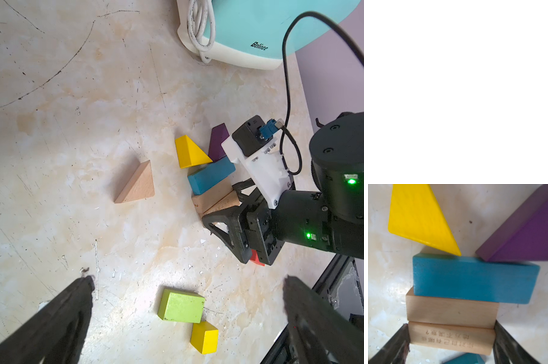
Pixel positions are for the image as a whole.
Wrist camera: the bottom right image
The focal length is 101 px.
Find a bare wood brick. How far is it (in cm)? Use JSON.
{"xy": [451, 341], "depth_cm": 8.7}
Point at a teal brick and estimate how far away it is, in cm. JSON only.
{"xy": [475, 278], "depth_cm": 7.3}
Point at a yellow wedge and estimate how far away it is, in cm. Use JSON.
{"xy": [418, 216], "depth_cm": 5.2}
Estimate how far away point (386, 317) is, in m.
0.106
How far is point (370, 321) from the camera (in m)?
0.108
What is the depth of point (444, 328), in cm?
8.4
